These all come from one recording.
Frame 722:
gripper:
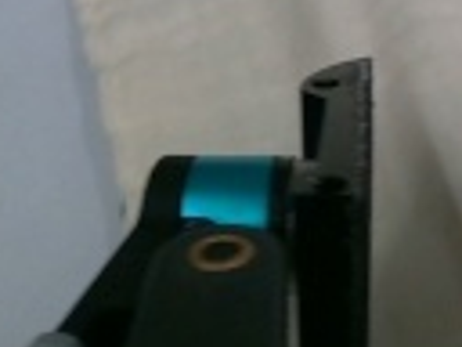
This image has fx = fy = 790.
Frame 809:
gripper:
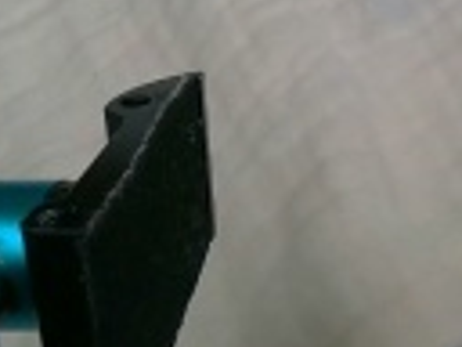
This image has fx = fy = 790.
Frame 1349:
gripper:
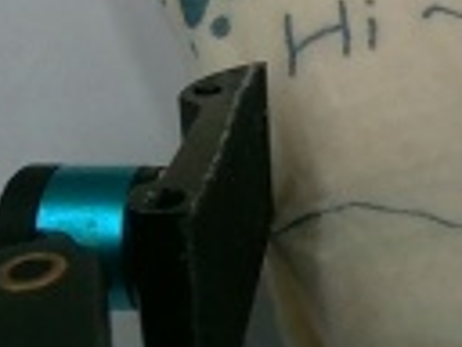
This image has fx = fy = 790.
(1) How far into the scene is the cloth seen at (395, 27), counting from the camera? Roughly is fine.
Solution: 0.11 metres
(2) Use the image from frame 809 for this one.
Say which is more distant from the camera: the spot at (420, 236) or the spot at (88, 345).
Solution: The spot at (420, 236)
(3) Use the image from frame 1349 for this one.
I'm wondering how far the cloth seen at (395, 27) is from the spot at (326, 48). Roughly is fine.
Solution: 0.01 metres
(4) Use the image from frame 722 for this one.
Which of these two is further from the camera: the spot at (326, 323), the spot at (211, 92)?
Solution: The spot at (211, 92)
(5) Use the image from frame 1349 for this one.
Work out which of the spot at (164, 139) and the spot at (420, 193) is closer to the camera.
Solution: The spot at (420, 193)
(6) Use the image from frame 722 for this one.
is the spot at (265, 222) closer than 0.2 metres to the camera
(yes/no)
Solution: Yes
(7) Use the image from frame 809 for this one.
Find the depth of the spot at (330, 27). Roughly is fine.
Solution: 0.17 metres
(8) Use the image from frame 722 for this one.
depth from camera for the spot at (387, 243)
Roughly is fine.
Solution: 0.12 metres
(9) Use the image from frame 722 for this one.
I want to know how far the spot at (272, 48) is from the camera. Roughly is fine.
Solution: 0.14 metres
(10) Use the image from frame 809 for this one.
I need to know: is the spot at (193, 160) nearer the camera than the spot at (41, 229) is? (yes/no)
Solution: No
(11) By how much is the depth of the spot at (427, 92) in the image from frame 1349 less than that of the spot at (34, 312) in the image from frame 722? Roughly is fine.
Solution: 0.03 metres
